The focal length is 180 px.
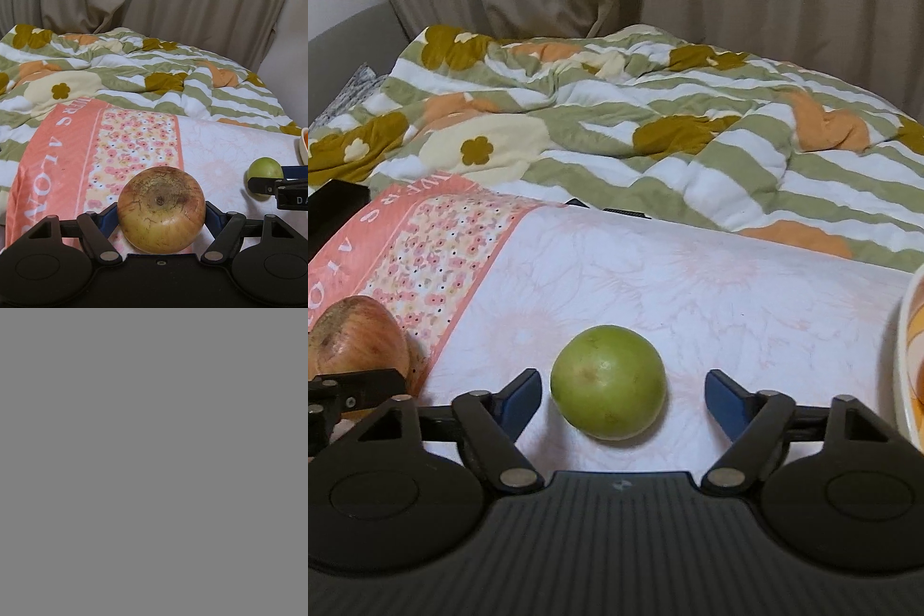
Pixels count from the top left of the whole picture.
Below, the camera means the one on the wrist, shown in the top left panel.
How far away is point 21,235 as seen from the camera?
115mm

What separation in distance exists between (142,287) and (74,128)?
0.679 feet

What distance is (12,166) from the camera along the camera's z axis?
354 millimetres

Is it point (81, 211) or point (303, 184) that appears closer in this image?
point (303, 184)

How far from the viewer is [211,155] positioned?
0.232 m

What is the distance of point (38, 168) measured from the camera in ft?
0.541

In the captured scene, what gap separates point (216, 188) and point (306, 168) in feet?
0.448

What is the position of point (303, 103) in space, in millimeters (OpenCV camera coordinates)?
(880, -323, 744)

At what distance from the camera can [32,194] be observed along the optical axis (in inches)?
5.85

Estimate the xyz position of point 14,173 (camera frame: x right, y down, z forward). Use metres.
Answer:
(-0.357, 0.042, 0.348)

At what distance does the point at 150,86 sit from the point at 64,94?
11.92 inches

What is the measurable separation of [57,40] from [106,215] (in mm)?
892

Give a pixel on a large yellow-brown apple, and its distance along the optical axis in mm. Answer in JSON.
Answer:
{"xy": [160, 209], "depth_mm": 113}

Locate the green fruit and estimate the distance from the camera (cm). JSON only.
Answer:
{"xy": [265, 171], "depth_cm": 18.1}

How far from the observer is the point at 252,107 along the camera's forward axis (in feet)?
2.302

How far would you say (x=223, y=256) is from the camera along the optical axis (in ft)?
0.187

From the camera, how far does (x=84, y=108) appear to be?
24.4 cm

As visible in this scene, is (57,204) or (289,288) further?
(57,204)

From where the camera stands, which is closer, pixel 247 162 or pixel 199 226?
pixel 199 226
